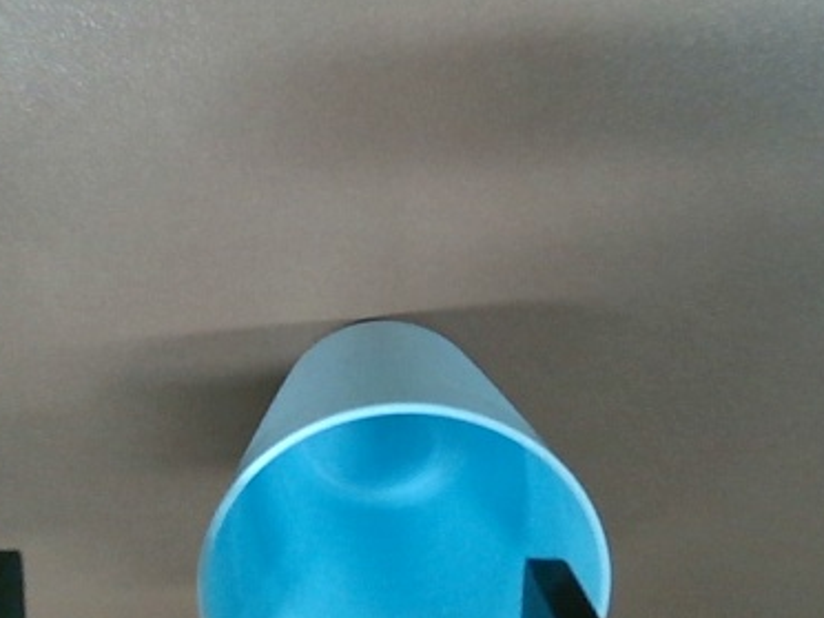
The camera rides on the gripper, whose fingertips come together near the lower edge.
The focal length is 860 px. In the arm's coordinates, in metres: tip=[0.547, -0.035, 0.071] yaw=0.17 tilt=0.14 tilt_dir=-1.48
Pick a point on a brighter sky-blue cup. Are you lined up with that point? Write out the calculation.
Brighter sky-blue cup: pixel (388, 508)
Going straight down, the gripper lands at: (293, 440)
Gap right in the picture ≈ 0.026 m
Gap up in the picture ≈ -0.021 m
Picture right, in the arm's axes = (cos(yaw), sin(yaw)) = (cos(0.17), sin(0.17)) = (0.986, 0.169)
Picture up, in the arm's axes = (-sin(yaw), cos(yaw)) = (-0.169, 0.986)
Move = gap right × picture right + gap up × picture up = 0.026 × (0.986, 0.169) + (-0.021) × (-0.169, 0.986) = (0.029, -0.016) m
Target = tip + move = (0.547, -0.035) + (0.029, -0.016) = (0.576, -0.051) m
Distance to move = √(0.029² + (-0.016)²) = 0.033 m
Lined up (within 0.02 m)? 0.033 ≥ 0.02, so no
